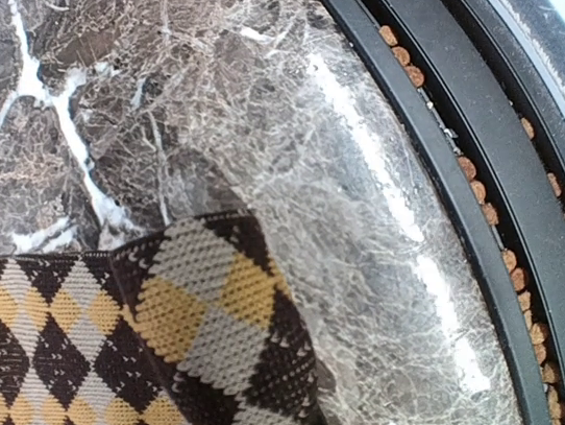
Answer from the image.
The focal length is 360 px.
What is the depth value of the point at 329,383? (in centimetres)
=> roughly 9.6 centimetres
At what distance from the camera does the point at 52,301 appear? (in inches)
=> roughly 4.1 inches
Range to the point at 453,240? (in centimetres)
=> roughly 9.7 centimetres
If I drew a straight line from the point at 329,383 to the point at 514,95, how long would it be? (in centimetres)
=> roughly 11.3 centimetres
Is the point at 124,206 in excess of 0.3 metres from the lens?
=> no
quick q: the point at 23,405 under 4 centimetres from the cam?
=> no
